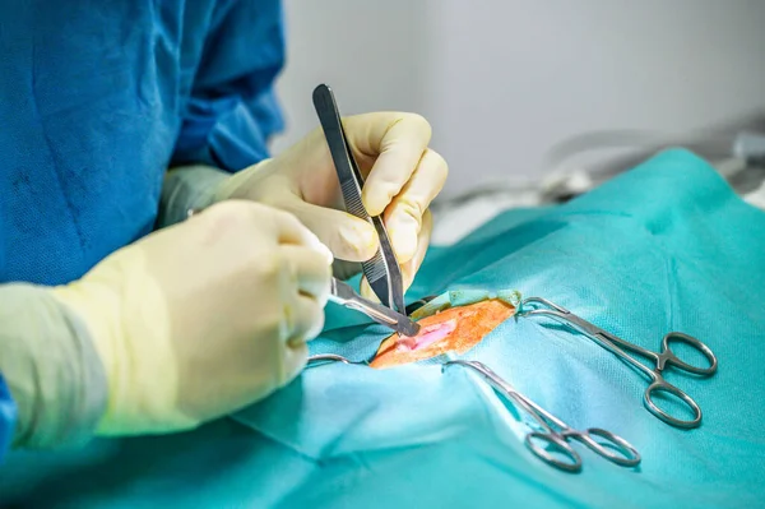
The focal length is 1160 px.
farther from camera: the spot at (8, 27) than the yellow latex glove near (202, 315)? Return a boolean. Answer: true
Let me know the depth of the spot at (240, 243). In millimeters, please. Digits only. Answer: 587
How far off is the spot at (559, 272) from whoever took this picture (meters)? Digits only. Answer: 0.772
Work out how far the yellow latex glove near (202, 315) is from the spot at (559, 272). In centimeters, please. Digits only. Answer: 28.6
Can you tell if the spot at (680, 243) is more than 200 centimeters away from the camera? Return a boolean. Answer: false
